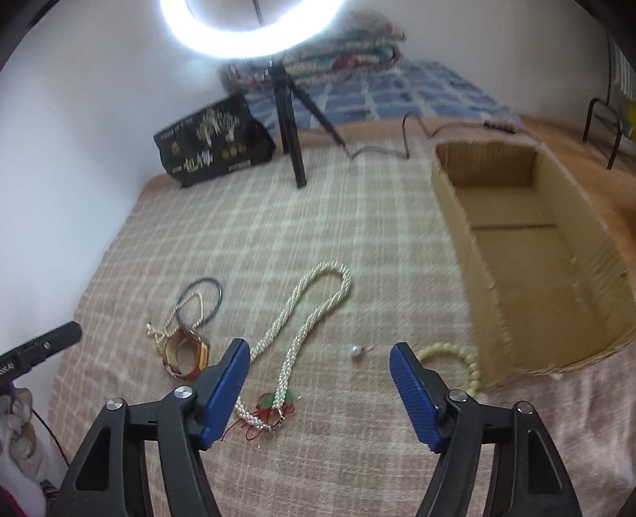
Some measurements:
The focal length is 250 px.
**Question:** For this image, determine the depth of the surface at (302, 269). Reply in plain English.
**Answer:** The surface at (302, 269) is at a depth of 26.9 cm.

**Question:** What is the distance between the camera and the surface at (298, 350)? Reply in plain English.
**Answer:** The z-distance from the camera to the surface at (298, 350) is 21.2 cm.

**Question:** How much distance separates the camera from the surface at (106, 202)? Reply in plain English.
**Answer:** The depth of the surface at (106, 202) is 45.9 cm.

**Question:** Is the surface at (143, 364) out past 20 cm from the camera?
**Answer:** Yep

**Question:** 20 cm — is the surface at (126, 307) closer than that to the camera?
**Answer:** Nope

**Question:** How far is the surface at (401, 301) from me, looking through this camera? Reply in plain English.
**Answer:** Measured from the camera, the surface at (401, 301) is 21.5 cm away.

